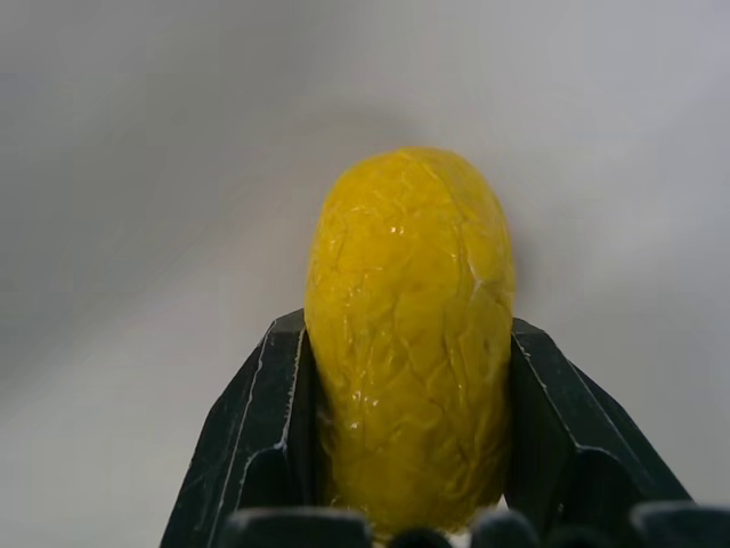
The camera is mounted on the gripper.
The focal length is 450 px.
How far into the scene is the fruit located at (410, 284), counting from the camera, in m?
That's 0.065 meters.

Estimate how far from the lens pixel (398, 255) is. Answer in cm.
Somewhere near 6.7 centimeters.

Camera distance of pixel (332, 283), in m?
It's roughly 0.069 meters from the lens.

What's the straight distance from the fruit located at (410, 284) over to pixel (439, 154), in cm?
Somewhere around 2.5 centimeters.

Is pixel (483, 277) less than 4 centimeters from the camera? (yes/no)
no

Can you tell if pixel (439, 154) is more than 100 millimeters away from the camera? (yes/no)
no

